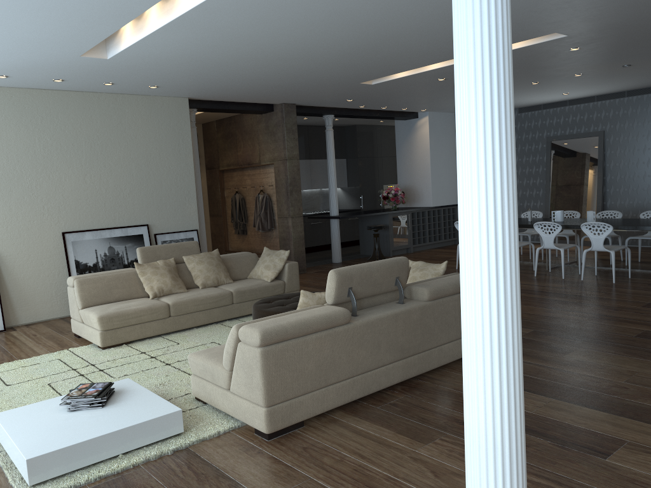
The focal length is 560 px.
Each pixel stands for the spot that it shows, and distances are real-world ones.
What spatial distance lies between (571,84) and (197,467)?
8.96 meters

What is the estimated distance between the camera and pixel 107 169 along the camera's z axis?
7827mm

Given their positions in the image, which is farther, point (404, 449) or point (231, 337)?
point (231, 337)

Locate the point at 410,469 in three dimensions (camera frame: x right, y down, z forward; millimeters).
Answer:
(454, 1209, 3016)

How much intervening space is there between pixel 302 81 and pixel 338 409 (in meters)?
5.19

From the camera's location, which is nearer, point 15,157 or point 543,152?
point 15,157

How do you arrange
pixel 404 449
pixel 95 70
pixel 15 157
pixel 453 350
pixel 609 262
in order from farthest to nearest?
1. pixel 609 262
2. pixel 15 157
3. pixel 95 70
4. pixel 453 350
5. pixel 404 449

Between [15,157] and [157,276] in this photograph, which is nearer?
[157,276]

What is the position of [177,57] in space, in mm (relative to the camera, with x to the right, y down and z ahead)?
(-1587, -1994, 6026)

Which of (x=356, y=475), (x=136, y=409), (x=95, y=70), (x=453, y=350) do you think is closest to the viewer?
(x=356, y=475)

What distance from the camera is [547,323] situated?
5.79m

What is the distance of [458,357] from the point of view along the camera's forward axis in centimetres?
464

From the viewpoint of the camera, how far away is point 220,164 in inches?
454

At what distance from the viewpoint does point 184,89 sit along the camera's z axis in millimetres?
7871

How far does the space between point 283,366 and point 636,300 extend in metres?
4.92

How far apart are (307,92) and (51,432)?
6580mm

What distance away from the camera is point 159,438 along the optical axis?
349 centimetres

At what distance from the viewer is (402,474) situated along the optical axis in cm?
297

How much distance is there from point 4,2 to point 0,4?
0.06m

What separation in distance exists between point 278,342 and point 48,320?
516 cm

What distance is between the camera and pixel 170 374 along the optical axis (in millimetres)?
4801

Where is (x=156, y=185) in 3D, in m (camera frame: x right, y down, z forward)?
(-2.49, -0.86, 8.29)

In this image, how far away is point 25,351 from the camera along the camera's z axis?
5936 mm
